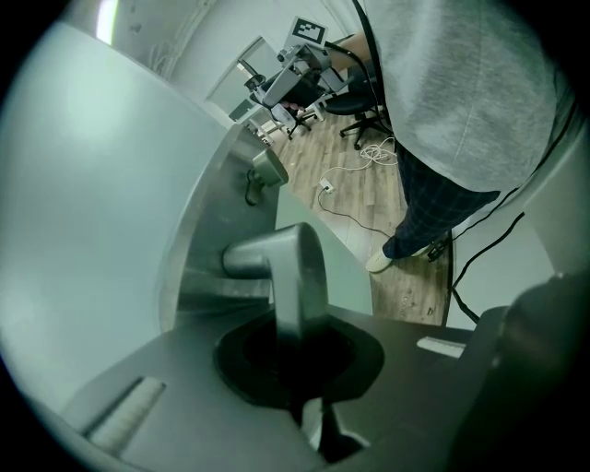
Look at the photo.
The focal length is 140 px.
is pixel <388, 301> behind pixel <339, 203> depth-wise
No
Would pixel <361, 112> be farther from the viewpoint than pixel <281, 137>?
No
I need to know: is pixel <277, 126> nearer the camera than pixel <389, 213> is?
No
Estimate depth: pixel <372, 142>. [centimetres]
118.3
